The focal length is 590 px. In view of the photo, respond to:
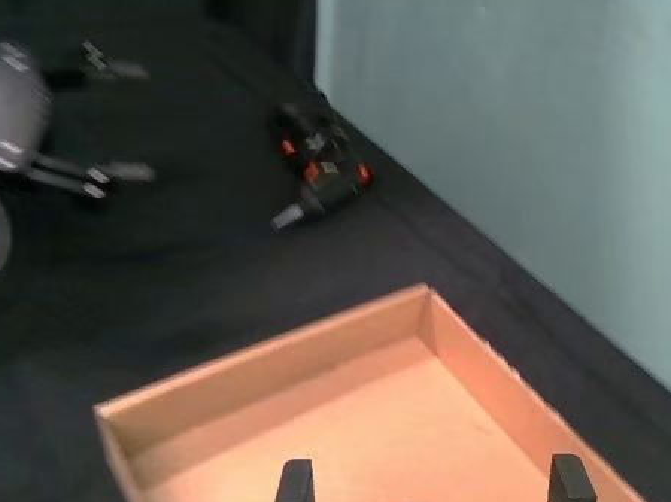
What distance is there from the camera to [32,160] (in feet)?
1.024

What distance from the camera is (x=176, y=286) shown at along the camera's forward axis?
1.311ft

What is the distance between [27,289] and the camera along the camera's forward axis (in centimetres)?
37.9

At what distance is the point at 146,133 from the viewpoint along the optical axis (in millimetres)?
540

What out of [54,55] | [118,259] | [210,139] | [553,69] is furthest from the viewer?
[553,69]

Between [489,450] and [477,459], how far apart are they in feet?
0.034

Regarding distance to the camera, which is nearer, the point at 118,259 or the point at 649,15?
the point at 118,259

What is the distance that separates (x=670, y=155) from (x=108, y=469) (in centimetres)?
60.7

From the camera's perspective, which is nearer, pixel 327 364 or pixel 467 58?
pixel 327 364

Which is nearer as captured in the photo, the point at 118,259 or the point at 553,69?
the point at 118,259

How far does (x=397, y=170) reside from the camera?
0.554 m

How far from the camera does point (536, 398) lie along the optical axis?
0.314 m

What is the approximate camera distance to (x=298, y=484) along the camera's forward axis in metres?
0.147

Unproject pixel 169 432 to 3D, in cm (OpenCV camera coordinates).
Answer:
(-8.5, 9.4, 30.7)

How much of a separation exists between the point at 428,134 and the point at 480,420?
0.672 meters

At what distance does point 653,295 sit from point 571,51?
12.15 inches

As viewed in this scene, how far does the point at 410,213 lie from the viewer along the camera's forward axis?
0.504 m

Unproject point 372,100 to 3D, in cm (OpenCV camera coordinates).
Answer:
(6.6, -26.9, 105.7)

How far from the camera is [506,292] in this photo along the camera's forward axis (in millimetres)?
439

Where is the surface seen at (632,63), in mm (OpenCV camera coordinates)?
(326, -207, 623)

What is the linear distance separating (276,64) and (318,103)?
0.174 metres

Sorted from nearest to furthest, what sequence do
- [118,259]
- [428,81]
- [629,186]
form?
[118,259] → [629,186] → [428,81]

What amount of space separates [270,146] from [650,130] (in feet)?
1.360
